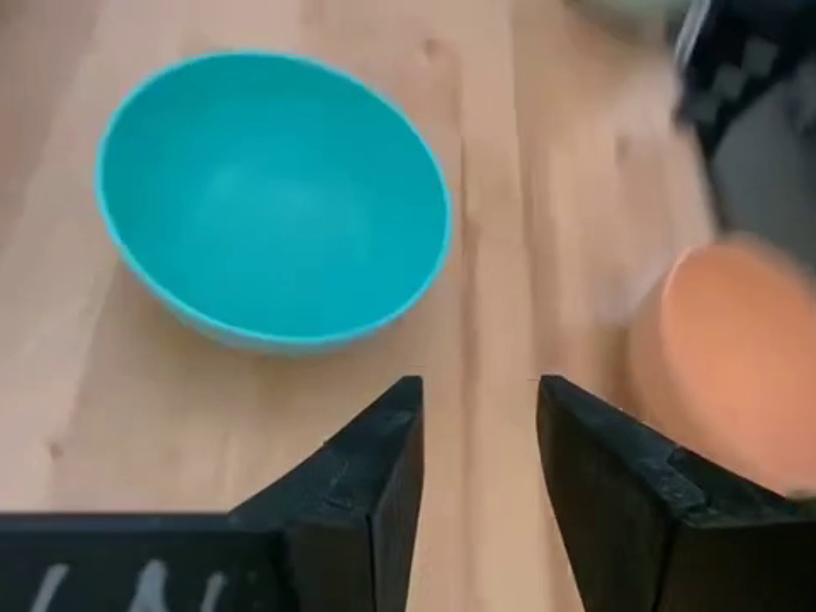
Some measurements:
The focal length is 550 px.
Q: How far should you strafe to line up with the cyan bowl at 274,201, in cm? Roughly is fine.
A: left: 10 cm
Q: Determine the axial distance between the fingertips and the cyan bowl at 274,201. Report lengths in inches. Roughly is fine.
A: 8 in
